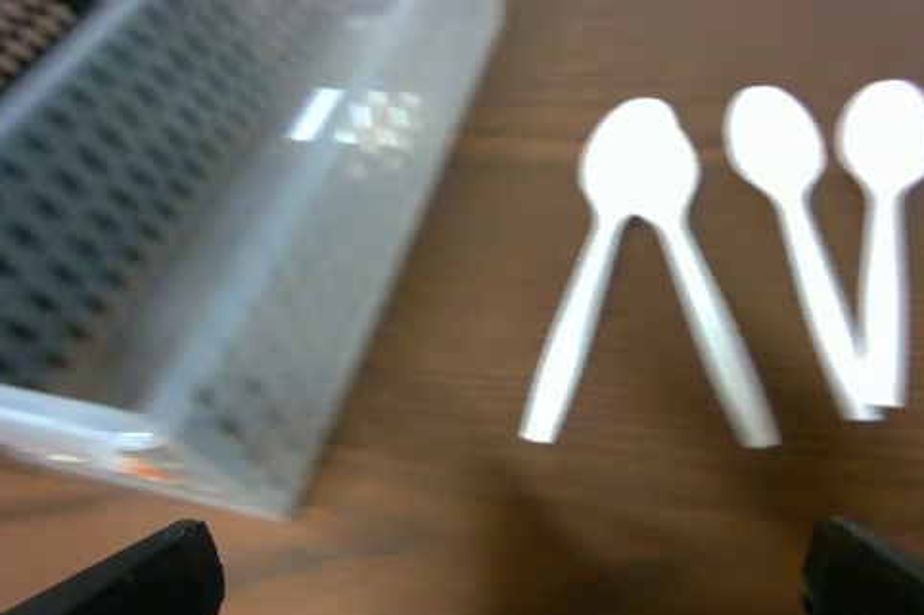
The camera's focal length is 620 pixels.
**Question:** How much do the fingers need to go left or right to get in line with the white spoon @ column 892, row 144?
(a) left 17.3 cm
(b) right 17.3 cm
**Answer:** b

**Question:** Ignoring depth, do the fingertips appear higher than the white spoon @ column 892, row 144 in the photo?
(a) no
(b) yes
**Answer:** a

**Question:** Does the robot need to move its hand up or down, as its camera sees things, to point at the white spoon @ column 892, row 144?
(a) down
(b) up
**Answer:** b

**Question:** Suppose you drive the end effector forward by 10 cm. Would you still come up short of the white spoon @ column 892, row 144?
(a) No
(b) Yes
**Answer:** b

